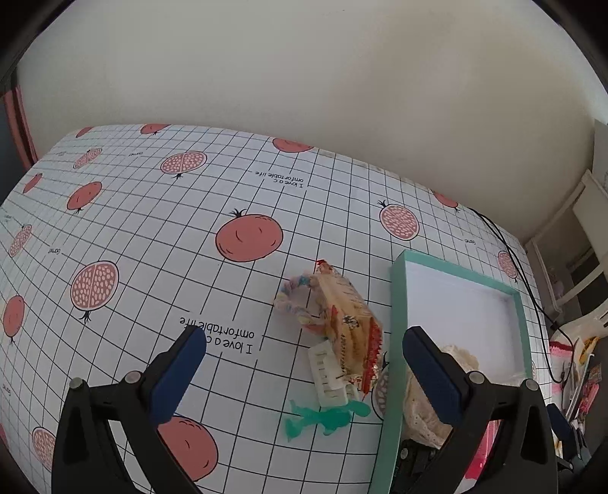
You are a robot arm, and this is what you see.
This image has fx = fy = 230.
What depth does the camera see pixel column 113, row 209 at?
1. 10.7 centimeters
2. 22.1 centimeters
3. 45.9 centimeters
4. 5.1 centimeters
2
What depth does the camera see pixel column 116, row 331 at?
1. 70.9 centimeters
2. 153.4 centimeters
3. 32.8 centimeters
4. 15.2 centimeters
4
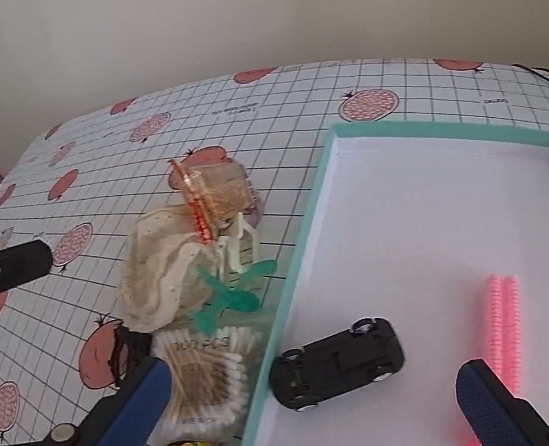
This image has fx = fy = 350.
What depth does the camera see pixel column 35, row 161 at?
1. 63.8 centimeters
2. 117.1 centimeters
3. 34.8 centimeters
1
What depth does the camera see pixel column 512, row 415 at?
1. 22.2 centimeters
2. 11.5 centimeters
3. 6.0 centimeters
3
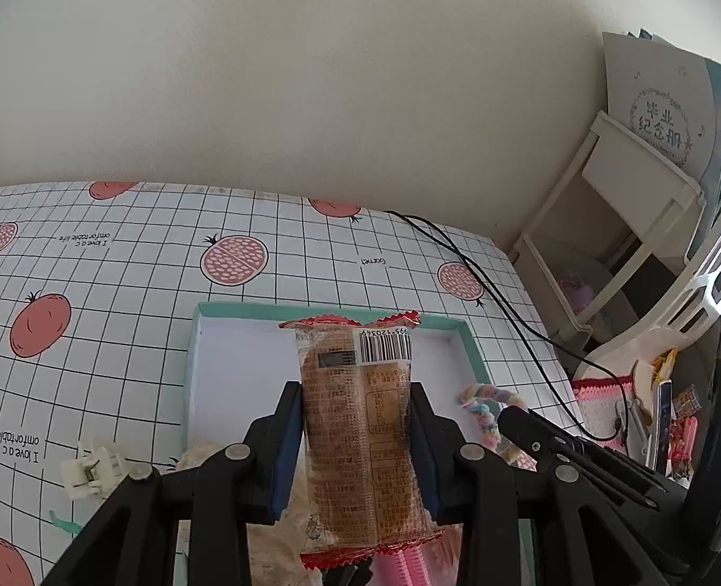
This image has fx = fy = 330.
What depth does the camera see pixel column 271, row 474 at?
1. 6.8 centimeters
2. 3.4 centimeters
1
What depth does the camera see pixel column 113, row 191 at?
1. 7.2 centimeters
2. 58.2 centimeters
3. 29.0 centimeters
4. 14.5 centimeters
3
